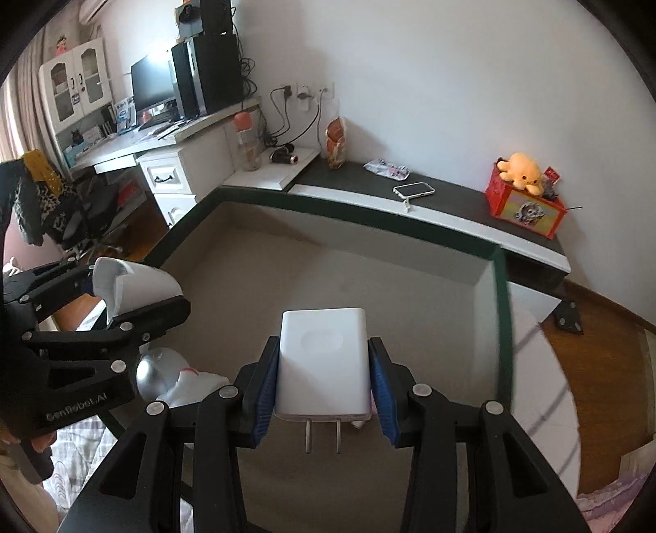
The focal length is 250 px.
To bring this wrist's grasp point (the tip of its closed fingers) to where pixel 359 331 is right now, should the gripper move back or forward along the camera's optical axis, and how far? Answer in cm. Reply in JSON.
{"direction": "back", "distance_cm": 2.2}

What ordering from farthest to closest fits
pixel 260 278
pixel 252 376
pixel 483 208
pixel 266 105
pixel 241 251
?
pixel 266 105 → pixel 483 208 → pixel 241 251 → pixel 260 278 → pixel 252 376

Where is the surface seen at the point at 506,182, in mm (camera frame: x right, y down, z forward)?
(669, -358, 692)

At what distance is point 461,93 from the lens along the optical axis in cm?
66.4

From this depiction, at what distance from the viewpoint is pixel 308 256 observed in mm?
239

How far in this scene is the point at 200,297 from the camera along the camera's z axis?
0.697 ft

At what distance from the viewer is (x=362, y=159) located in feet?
3.47

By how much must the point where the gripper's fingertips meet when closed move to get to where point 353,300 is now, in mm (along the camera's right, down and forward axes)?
(24, -20, 77)

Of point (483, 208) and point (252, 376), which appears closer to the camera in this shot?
point (252, 376)

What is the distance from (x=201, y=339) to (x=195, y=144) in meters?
0.85

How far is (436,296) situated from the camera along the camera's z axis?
8.05 inches

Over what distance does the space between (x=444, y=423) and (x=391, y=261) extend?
18.1 cm

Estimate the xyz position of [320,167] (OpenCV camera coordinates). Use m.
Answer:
(-0.012, -0.495, 1.035)

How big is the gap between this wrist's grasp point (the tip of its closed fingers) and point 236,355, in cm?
8.4

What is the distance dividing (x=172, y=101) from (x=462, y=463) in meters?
1.67

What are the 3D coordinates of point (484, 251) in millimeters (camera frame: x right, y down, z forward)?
(136, -24, 180)

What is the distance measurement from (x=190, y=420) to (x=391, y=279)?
7.55 inches

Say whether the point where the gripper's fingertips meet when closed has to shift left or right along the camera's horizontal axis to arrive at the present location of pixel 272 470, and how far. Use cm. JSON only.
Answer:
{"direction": "left", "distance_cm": 3.3}

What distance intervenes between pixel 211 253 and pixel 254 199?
0.241ft

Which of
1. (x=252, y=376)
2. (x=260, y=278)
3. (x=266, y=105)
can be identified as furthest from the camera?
(x=266, y=105)

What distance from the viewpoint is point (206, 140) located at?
779mm

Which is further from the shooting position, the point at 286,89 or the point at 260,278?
the point at 286,89

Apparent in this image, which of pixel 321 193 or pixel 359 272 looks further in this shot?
pixel 321 193

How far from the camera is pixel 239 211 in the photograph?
0.25m

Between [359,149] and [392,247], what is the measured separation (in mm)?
989

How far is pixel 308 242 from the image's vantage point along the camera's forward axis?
24.7 centimetres

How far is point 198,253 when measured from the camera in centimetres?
23.5
